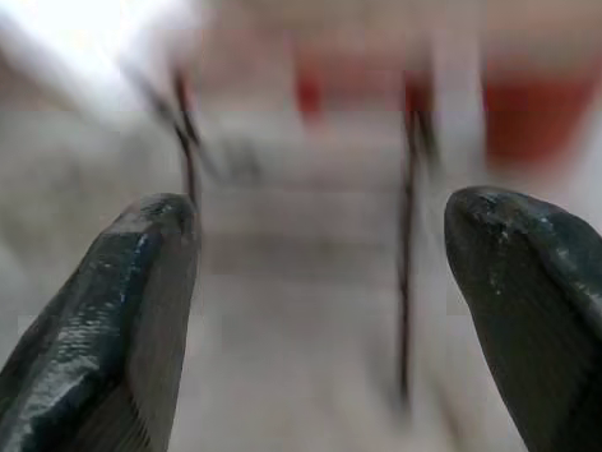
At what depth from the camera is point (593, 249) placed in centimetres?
7.0

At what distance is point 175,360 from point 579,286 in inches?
2.23

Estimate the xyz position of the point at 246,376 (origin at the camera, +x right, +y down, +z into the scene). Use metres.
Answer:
(-0.100, 0.277, 0.936)

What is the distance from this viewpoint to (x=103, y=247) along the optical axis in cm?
7.1

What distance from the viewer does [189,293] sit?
9.0 cm

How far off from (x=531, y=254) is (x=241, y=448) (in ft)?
2.872

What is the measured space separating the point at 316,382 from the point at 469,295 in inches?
33.84

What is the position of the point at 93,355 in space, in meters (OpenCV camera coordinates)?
(-0.023, 0.014, 0.055)

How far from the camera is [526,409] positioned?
75mm

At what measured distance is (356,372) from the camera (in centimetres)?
91.3

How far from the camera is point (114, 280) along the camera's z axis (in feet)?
0.207

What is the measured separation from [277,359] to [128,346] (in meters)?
0.923

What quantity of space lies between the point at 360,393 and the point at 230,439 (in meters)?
0.237

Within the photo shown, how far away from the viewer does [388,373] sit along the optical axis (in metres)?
0.904

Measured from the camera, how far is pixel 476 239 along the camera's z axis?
0.087 metres

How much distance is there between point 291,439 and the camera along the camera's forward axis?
2.794 ft

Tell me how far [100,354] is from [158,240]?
21 mm

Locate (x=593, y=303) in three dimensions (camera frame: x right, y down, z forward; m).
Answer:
(0.034, 0.009, 0.061)
